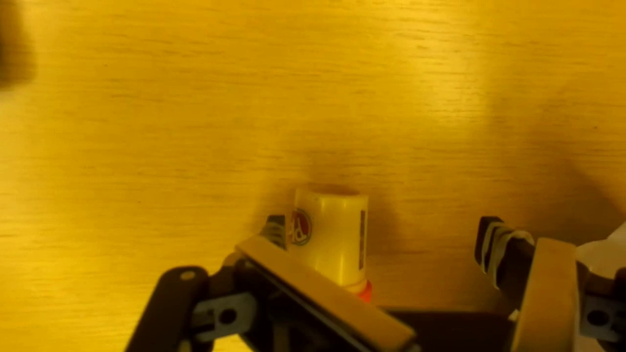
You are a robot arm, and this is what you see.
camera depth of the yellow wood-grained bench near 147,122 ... 18.4 cm
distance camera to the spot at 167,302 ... 9.0 cm
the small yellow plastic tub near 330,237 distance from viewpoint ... 17.4 cm
